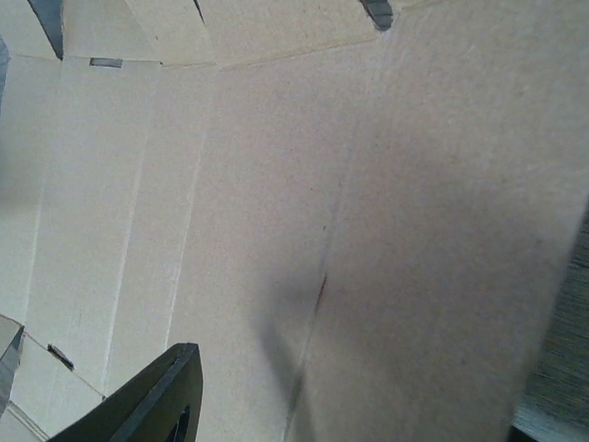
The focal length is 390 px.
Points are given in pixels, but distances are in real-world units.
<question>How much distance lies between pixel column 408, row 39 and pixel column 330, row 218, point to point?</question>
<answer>About 5.9 centimeters.</answer>
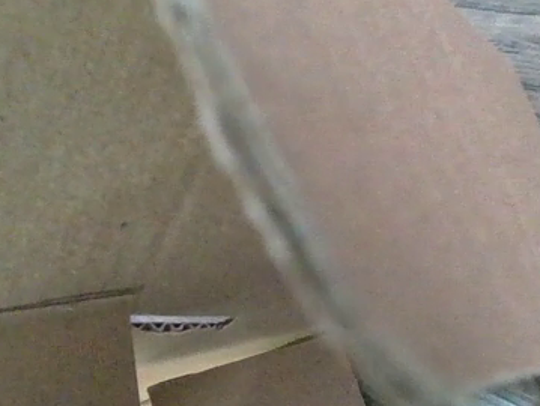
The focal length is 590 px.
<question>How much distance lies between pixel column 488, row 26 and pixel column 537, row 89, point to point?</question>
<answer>About 1.4 centimeters.</answer>
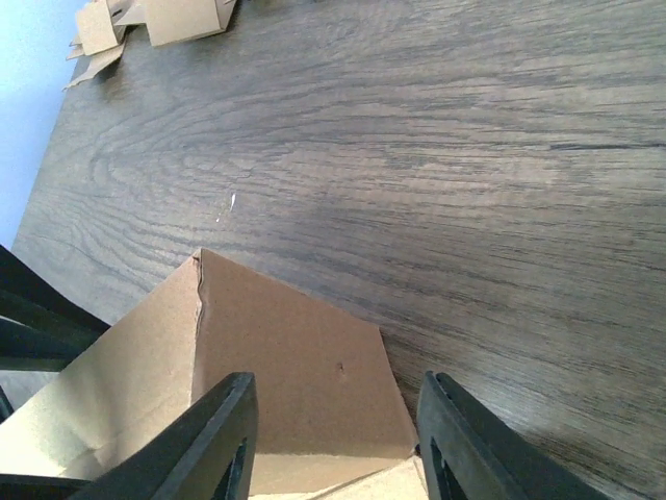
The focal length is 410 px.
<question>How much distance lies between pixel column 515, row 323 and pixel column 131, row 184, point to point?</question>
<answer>About 35.7 centimeters.</answer>
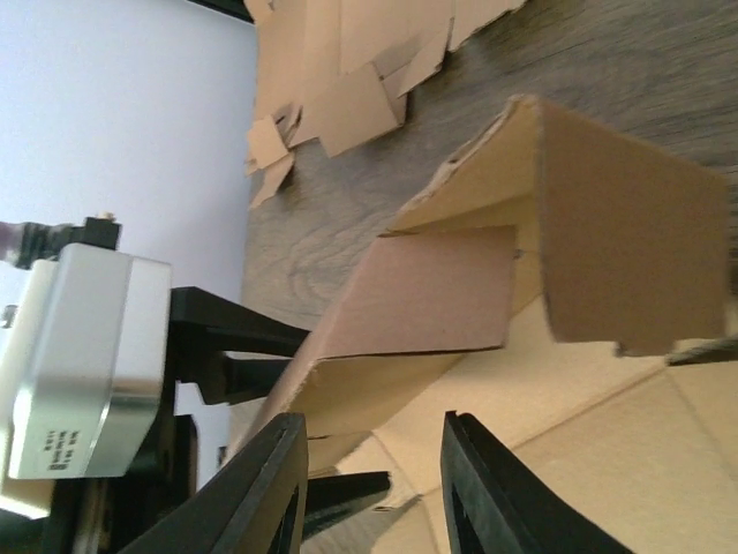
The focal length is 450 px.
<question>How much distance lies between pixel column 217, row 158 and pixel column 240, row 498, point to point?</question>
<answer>About 73.6 centimeters.</answer>
